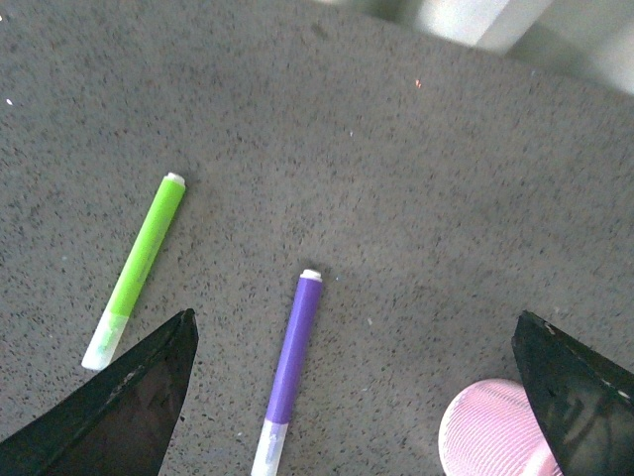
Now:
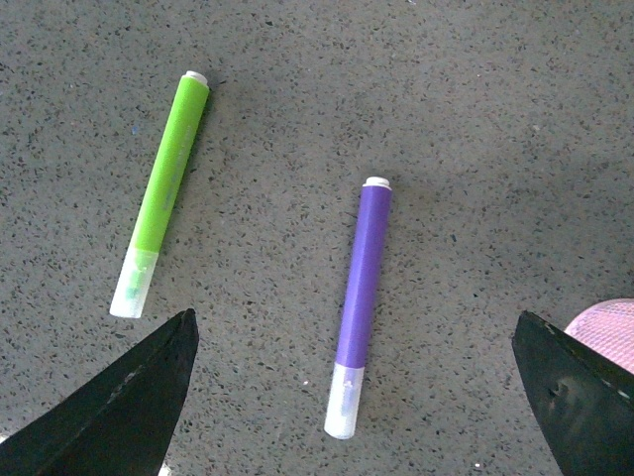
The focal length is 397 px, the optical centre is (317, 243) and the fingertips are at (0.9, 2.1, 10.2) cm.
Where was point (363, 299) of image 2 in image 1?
[292, 365]
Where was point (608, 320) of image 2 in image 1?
[484, 396]
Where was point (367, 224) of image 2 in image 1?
[301, 305]
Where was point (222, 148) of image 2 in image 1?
[191, 234]
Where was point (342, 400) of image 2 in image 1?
[267, 450]
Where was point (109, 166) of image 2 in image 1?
[96, 240]
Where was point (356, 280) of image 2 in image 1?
[288, 348]
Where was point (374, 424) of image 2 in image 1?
[293, 472]
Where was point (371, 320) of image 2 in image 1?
[298, 384]
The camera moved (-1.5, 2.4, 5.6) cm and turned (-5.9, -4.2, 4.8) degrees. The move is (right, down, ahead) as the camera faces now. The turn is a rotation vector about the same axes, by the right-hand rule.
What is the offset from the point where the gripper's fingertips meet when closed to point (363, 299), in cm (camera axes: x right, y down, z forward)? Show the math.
In image 1: (292, 365)
Lens distortion: small
Corrected for the turn = (292, 365) rotated by (5.9, 4.2, -4.8) degrees = (330, 322)
Parallax in x = 330 - 363 = -33 px
Pixels from centre = 330 - 317 = 13 px
Depth = (focal length * move right - pixels from centre * move ahead) / parallax = (397 * (-1.5) - 13 * 5.6) / (-33) = (-595.5 - 72.8) / (-33) = -668.3 / (-33) = 20.3 cm
Right of the camera = (x - centre x) * depth / focal length = (363 - 317) * 20.3 / 397 = 2.4 cm
Down from the camera = (y - centre y) * depth / focal length = (299 - 243) * 20.3 / 397 = 2.9 cm
From the fingertips = (right, down, depth) - fingertips = (2.4, 2.9, 20.3) - (0.9, 2.1, 10.2) = (1.5, 0.8, 10.1) cm
Between the fingers? no
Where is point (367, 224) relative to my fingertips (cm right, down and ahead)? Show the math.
In image 1: (301, 305)
Lens distortion: small
Corrected for the turn = (301, 305) rotated by (5.9, 4.2, -4.8) degrees = (334, 264)
Parallax in y = 264 - 224 = 40 px
Pixels from centre = 264 - 243 = 21 px
Depth = (focal length * move down - pixels from centre * move ahead) / parallax = (397 * 2.4 - 21 * 5.6) / 40 = (952.8 - 117.6) / 40 = 835.2 / 40 = 20.9 cm
Right of the camera = (x - centre x) * depth / focal length = (367 - 317) * 20.9 / 397 = 2.6 cm
Down from the camera = (y - centre y) * depth / focal length = (224 - 243) * 20.9 / 397 = -1.0 cm
From the fingertips = (right, down, depth) - fingertips = (2.6, -1.0, 20.9) - (0.9, 2.1, 10.2) = (1.7, -3.1, 10.7) cm
Between the fingers? no
